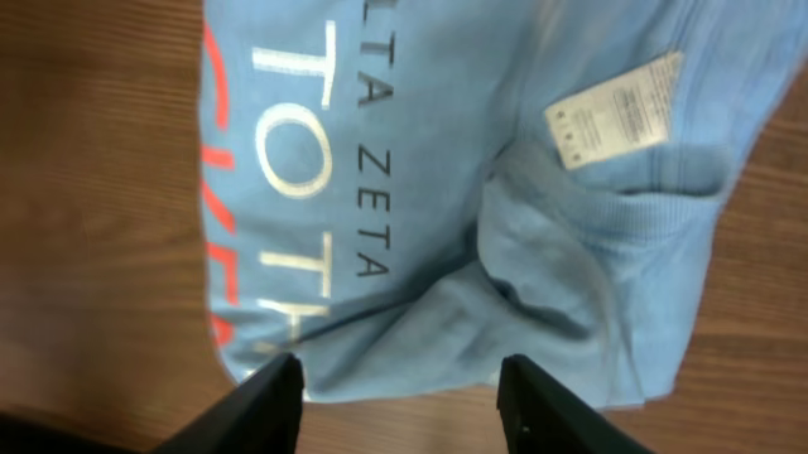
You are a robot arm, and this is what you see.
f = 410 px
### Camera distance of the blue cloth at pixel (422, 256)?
Approx. 17.7 cm

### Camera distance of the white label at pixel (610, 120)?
Approx. 14.7 cm

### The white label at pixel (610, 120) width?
Approx. 2.6 cm

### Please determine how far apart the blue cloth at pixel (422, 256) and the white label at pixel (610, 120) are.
Approx. 8.9 cm

